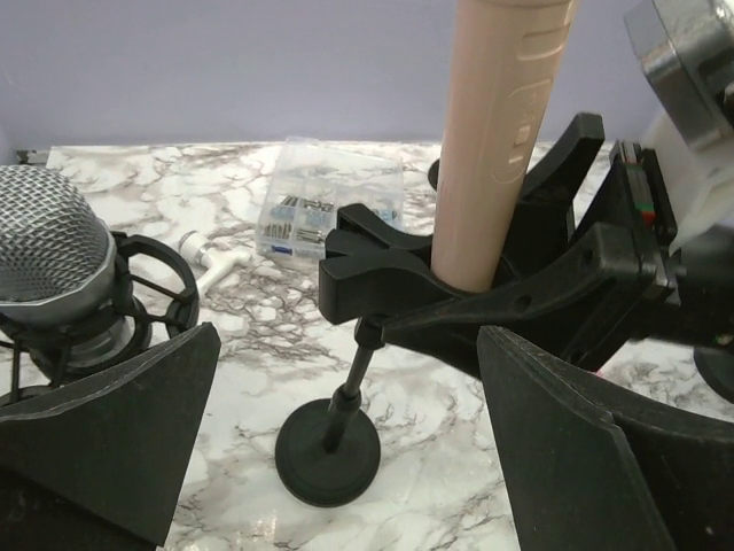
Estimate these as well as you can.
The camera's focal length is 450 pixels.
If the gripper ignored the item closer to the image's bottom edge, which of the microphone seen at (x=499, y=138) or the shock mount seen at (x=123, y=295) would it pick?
the microphone
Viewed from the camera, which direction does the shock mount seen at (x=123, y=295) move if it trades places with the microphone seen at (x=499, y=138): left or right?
right
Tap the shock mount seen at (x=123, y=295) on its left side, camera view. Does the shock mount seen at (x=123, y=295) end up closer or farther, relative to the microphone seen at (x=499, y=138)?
closer
